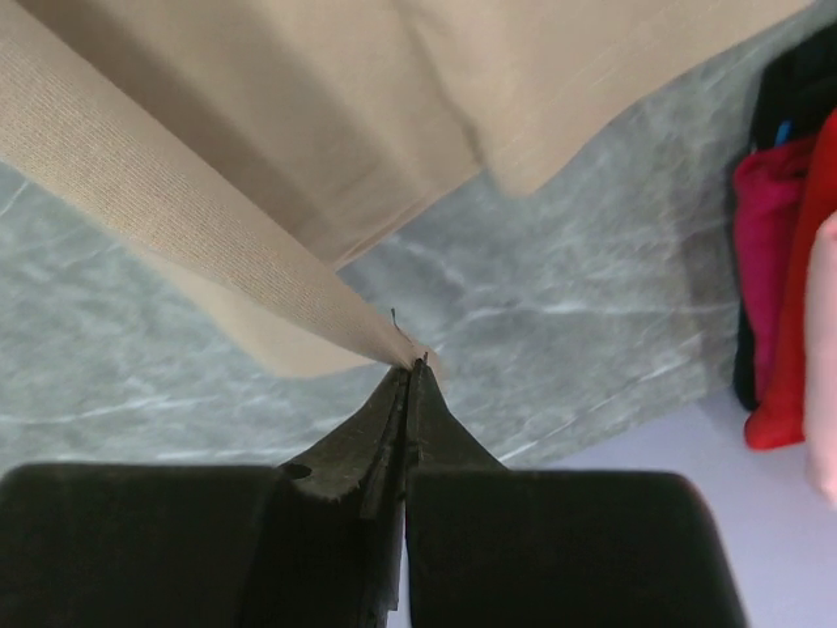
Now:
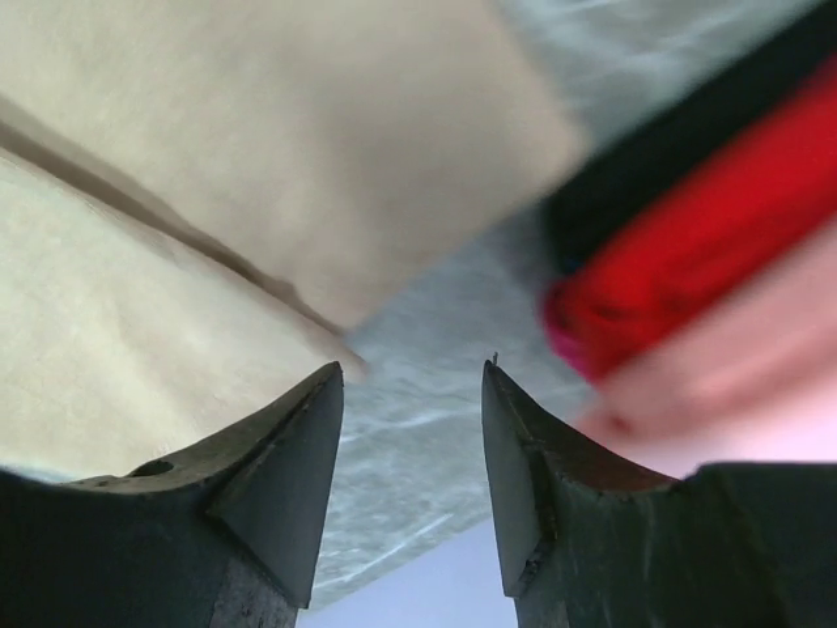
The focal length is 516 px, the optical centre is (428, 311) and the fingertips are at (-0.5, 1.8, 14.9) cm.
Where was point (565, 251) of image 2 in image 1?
[789, 113]
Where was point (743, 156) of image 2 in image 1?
out of view
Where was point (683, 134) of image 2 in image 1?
out of view
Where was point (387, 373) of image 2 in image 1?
[561, 237]
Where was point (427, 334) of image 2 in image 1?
[612, 199]
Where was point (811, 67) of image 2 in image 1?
out of view
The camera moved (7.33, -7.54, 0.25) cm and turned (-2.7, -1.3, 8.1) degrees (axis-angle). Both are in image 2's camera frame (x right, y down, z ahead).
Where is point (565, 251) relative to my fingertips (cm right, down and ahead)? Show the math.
Match in image 1: (789, 113)
Lens distortion: small
Corrected for the turn = (789, 113) rotated by (2.7, 1.3, -8.1) degrees = (780, 29)
Shift in y = 29 - 251 = -222 px
Pixels from centre = 29 - 311 = -282 px
Depth = (focal length * move down - pixels from centre * move ahead) / shift = (516 * (-7.54) - (-282) * 0.25) / (-222) = (-3890.64 - (-70.5)) / (-222) = -3820.14 / (-222) = 17.2 cm
Right of the camera = (x - centre x) * depth / focal length = (565 - 428) * 17.2 / 516 = 4.6 cm
Down from the camera = (y - centre y) * depth / focal length = (251 - 311) * 17.2 / 516 = -2.0 cm
Offset = (right, down, depth) - fingertips = (4.6, -2.0, 17.2) - (-0.5, 1.8, 14.9) = (5.1, -3.8, 2.3) cm
If I closed now, would that point be between the fingertips? no
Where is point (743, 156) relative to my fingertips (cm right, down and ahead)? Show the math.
Match in image 1: out of view, so can't triangulate
Depth ≈ 14.1 cm
Right of the camera = (x - centre x) * depth / focal length = (743 - 428) * 14.1 / 516 = 8.6 cm
Down from the camera = (y - centre y) * depth / focal length = (156 - 311) * 14.1 / 516 = -4.2 cm
Offset = (right, down, depth) - fingertips = (8.6, -4.2, 14.1) - (-0.5, 1.8, 14.9) = (9.1, -6.0, -0.8) cm
If I closed now, would that point be between the fingertips? no
